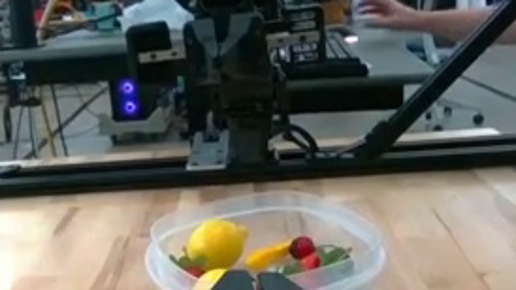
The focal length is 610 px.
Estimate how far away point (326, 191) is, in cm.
67.9
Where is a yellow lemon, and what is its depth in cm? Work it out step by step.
Location: (219, 238)
Edge pixels: (191, 237), (241, 251)
Span in pixels = √((241 − 191)² + (251 − 237)²) = 52 px
True span ≈ 4.0 cm
Depth = focal length × true span / span in pixels = 610 × 4.0 / 52 = 46.9 cm
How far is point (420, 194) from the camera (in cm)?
64.4
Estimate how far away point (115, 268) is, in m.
0.537
